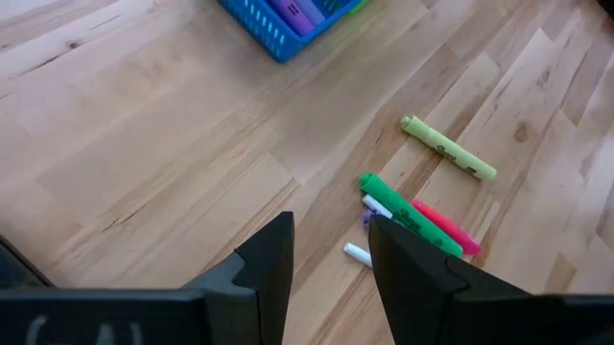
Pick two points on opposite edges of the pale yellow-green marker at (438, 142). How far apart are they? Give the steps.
Real size: about 12.2 cm
Opposite edges: (402, 119), (494, 178)
Size in pixels = sqrt((494 - 402)^2 + (178 - 119)^2) = 109 px
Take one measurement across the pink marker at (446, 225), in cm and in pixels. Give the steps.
Real size: about 8.3 cm
Opposite edges: (417, 199), (476, 253)
Size in pixels = sqrt((476 - 417)^2 + (253 - 199)^2) = 80 px
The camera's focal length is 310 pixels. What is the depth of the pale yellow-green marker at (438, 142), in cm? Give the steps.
Depth = focal length * real size / size in pixels = 310 * 12.2 / 109 = 34.7 cm
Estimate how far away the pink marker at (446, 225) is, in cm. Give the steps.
Depth = focal length * real size / size in pixels = 310 * 8.3 / 80 = 32.2 cm
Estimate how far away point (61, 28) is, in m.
0.24
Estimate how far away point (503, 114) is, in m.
0.40
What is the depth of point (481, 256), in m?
0.32
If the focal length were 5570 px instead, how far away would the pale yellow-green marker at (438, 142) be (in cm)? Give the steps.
Depth = focal length * real size / size in pixels = 5570 * 12.2 / 109 = 623.4 cm
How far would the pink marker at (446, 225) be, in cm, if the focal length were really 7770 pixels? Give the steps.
Depth = focal length * real size / size in pixels = 7770 * 8.3 / 80 = 806.1 cm
